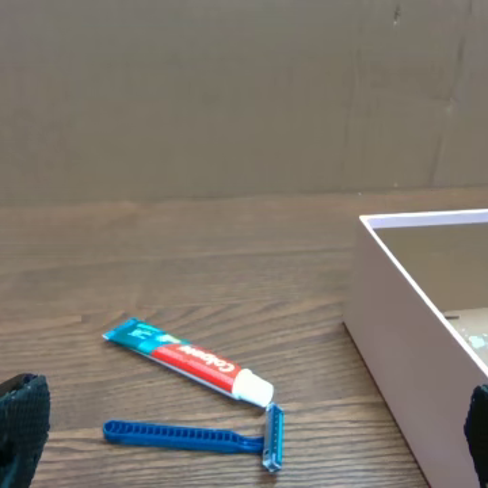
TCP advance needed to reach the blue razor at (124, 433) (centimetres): 12
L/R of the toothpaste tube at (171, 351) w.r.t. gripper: left
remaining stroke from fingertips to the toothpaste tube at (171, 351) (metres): 0.19
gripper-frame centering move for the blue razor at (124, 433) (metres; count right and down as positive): (-0.08, 0.15)
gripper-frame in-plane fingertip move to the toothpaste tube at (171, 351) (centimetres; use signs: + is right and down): (-6, 14)
